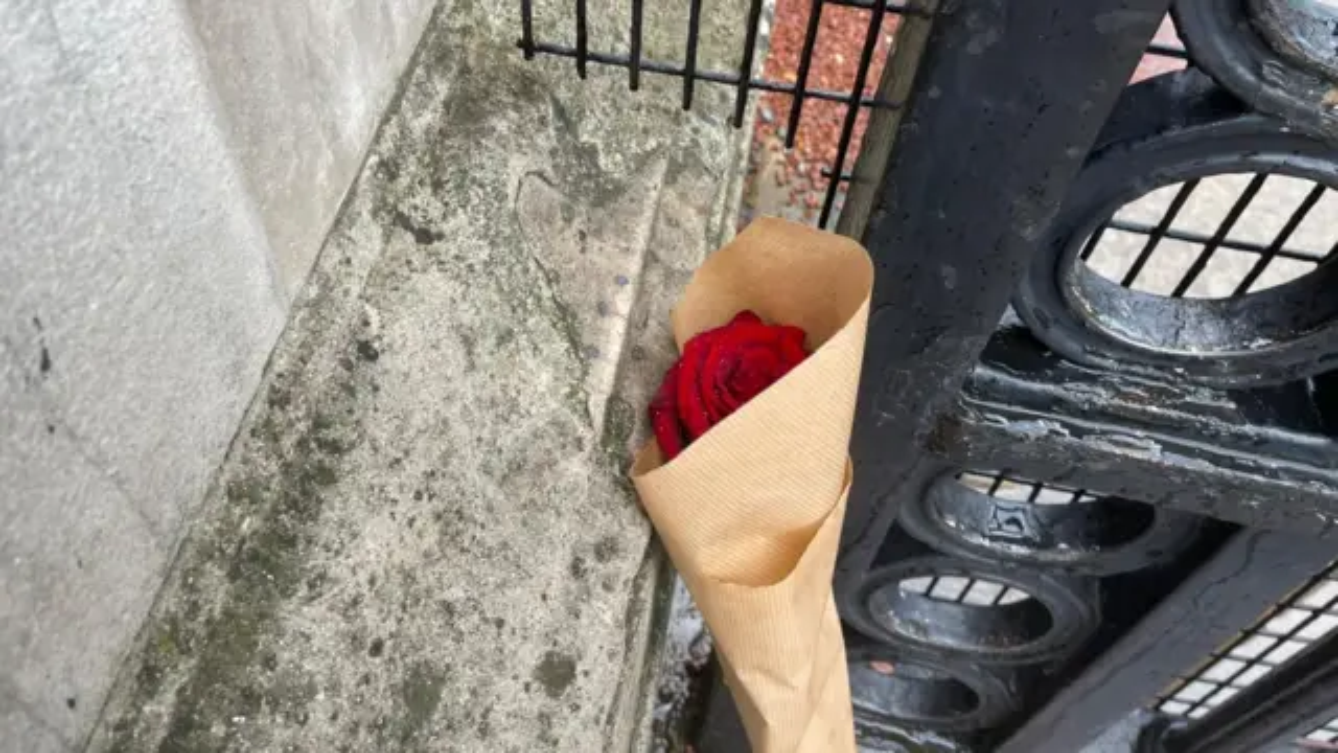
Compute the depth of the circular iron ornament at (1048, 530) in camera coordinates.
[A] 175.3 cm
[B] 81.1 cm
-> B
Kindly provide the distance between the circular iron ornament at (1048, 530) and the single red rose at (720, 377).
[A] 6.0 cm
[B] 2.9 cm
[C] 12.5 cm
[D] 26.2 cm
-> D
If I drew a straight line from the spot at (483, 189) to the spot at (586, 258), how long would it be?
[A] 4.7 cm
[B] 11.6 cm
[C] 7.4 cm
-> A
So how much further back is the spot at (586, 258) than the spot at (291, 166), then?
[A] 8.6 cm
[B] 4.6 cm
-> A
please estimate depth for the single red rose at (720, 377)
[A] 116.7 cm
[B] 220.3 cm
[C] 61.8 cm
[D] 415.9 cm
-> C
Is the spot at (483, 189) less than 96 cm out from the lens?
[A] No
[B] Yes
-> B
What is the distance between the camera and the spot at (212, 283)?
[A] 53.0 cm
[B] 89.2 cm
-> A
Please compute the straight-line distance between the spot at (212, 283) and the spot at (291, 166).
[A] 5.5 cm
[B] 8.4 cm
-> A
